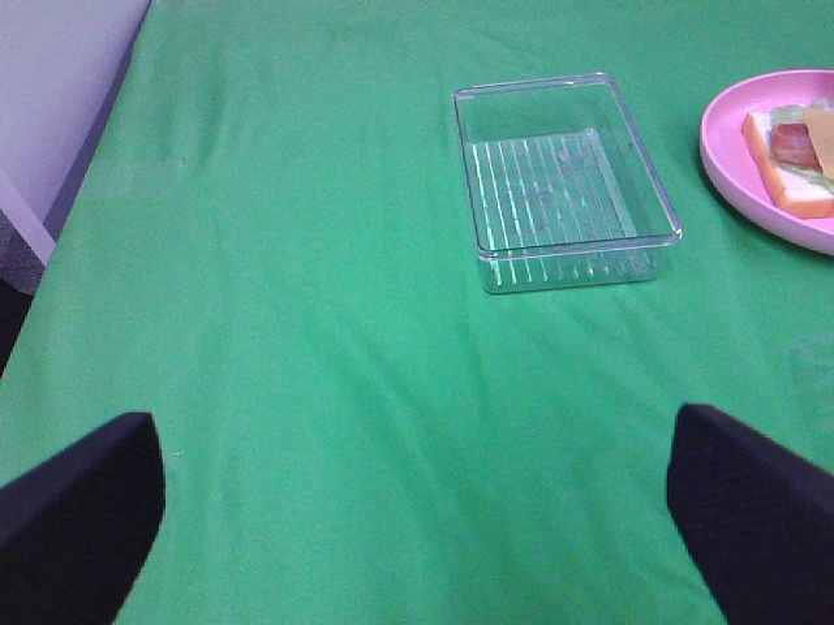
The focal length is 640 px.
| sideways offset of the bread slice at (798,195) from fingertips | 27.8 centimeters right |
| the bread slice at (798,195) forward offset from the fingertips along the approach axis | 34.8 centimeters |
